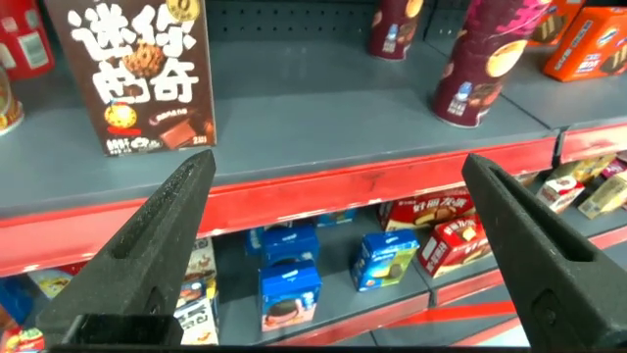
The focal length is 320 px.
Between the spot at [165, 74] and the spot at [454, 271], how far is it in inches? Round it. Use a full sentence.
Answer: The distance of the spot at [454, 271] from the spot at [165, 74] is about 27 in.
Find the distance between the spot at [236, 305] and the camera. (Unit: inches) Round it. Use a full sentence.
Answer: The camera is separated from the spot at [236, 305] by 23 in.
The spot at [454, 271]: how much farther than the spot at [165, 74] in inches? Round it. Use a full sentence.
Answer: The extra depth of the spot at [454, 271] over the spot at [165, 74] is 19 in.
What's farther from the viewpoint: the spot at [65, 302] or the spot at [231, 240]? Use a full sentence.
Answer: When the spot at [65, 302] and the spot at [231, 240] are compared by camera distance, the farther is the spot at [231, 240].
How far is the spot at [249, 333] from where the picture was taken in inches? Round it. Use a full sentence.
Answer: In camera coordinates, the spot at [249, 333] has a depth of 22 in.
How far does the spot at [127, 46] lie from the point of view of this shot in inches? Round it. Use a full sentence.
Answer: The spot at [127, 46] has a depth from the camera of 9 in.
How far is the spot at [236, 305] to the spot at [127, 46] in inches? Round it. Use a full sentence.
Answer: The distance separating the spot at [236, 305] and the spot at [127, 46] is roughly 19 in.
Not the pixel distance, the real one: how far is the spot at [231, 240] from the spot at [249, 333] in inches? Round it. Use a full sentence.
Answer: distance from the spot at [231, 240] to the spot at [249, 333] is roughly 7 in
